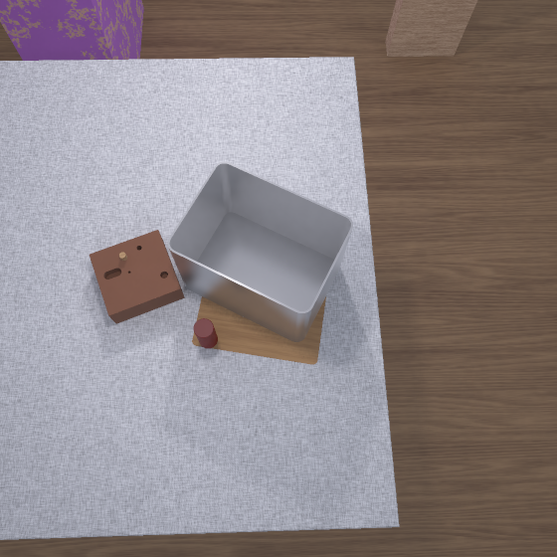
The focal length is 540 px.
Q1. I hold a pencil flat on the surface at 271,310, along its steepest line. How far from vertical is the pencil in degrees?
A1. 0

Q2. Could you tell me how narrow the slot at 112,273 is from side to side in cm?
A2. 1.8

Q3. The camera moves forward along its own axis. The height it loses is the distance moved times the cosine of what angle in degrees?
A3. 21

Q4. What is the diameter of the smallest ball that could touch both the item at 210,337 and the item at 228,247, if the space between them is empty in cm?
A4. 5.4

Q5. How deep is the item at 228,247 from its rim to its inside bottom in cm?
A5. 19.4

